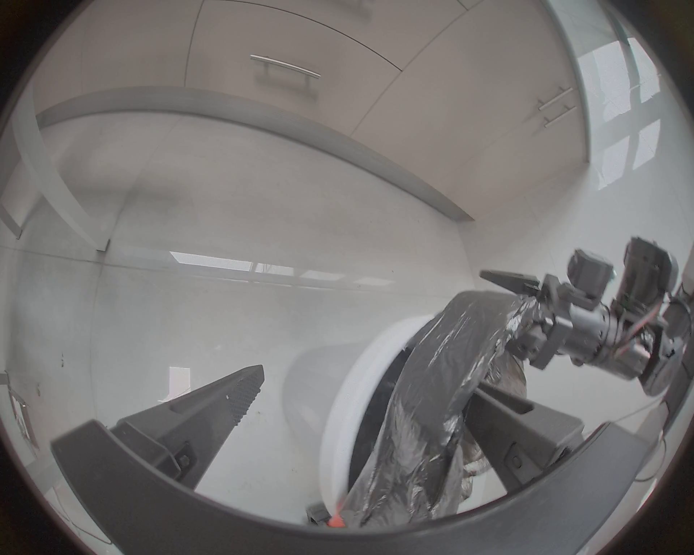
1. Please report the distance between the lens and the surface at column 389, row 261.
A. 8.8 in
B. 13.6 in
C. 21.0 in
C.
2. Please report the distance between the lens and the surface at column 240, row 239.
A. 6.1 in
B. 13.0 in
B.
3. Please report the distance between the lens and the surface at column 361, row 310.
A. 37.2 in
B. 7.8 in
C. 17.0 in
C.
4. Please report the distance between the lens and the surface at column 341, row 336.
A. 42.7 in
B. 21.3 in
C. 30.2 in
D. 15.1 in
D.
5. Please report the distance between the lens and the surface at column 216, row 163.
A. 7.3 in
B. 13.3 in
B.
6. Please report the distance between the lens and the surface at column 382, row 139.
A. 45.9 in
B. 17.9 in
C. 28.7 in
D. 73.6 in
B.
